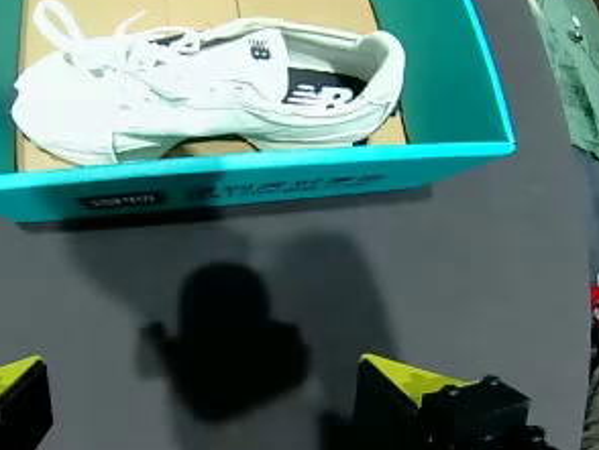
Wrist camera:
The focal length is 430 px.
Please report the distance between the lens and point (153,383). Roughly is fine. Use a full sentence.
Relative to the camera, point (153,383) sits at a depth of 32 cm.
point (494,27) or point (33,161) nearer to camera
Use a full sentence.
Depth-wise, of point (494,27) and point (33,161), the nearer is point (33,161).
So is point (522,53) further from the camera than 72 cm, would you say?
No
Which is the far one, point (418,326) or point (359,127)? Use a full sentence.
Between point (359,127) and point (418,326), the one that lies farther from the camera is point (418,326).
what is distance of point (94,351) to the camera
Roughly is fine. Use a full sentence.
The distance from the camera to point (94,351) comes out to 31 cm.
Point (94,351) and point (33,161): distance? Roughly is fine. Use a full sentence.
Point (94,351) and point (33,161) are 17 cm apart.
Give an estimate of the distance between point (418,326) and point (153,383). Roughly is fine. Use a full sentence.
The Euclidean distance from point (418,326) to point (153,383) measures 24 cm.
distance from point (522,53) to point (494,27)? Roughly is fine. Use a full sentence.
As the crow flies, point (522,53) to point (494,27) is 5 cm.
